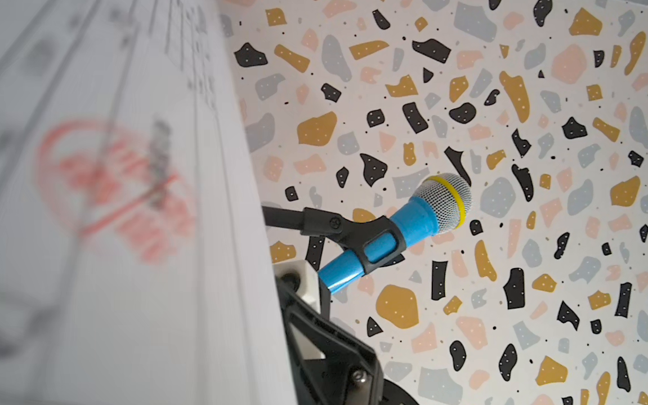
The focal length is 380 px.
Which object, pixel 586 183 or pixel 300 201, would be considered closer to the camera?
pixel 300 201

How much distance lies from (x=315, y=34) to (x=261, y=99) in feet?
0.38

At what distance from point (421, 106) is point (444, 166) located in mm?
85

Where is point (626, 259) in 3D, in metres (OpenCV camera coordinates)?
(0.471, 0.088, 0.614)

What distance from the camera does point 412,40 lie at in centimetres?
57.4

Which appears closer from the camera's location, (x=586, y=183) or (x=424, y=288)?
(x=424, y=288)

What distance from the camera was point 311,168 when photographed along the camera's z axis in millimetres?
511

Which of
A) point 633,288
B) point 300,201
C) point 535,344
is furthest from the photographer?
point 633,288

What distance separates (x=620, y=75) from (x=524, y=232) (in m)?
0.29

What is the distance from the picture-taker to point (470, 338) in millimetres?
530

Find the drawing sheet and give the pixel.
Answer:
(35, 246)

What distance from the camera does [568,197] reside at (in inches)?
23.75

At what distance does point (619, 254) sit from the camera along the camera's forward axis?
2.006 feet

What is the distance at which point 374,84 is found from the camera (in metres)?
0.55

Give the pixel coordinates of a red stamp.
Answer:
(116,188)

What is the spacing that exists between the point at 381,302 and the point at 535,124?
0.35m

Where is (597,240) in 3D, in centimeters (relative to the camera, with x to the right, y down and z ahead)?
(41.9, 5.9, 60.5)

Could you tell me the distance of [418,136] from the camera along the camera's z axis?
0.56 meters

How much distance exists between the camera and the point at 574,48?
0.63 metres
